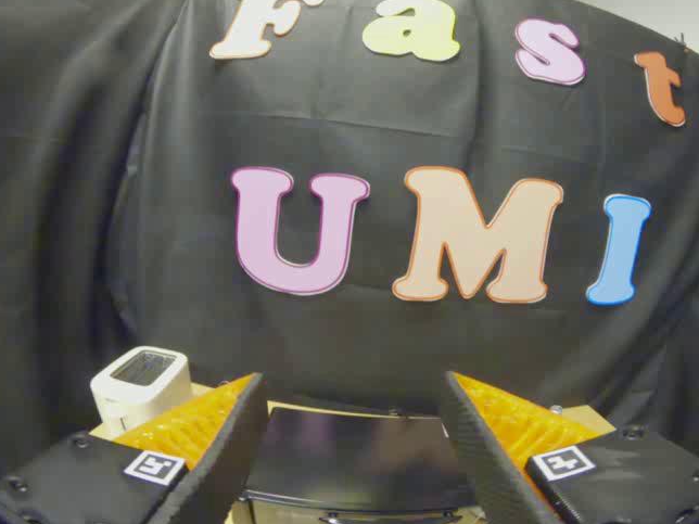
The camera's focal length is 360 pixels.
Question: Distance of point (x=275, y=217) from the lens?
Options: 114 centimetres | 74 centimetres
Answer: 74 centimetres

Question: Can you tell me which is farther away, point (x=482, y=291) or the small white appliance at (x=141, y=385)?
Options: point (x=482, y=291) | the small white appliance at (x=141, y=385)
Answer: point (x=482, y=291)

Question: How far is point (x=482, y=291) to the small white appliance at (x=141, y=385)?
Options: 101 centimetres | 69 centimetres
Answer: 69 centimetres

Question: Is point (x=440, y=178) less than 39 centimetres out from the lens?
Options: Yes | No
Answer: No

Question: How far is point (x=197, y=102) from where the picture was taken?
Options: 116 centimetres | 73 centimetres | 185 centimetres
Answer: 73 centimetres

